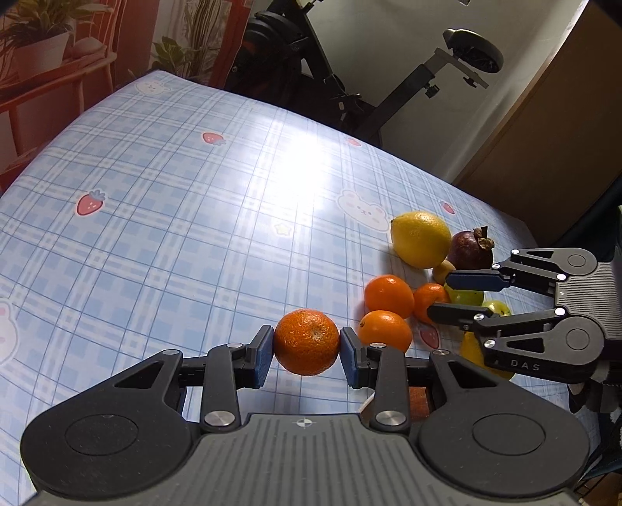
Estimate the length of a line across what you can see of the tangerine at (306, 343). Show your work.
Actual size: about 3.4 cm
Endpoints: (306, 308), (306, 375)
Size in pixels = 375 - 308 = 67 px
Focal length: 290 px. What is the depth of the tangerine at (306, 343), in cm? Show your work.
Distance from the camera = focal length * actual size / size in pixels = 290 * 3.4 / 67 = 14.7 cm
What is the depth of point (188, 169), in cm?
25.4
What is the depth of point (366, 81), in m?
1.068
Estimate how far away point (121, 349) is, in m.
0.146
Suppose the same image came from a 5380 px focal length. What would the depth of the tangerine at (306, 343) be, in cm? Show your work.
Distance from the camera = focal length * actual size / size in pixels = 5380 * 3.4 / 67 = 273.0 cm
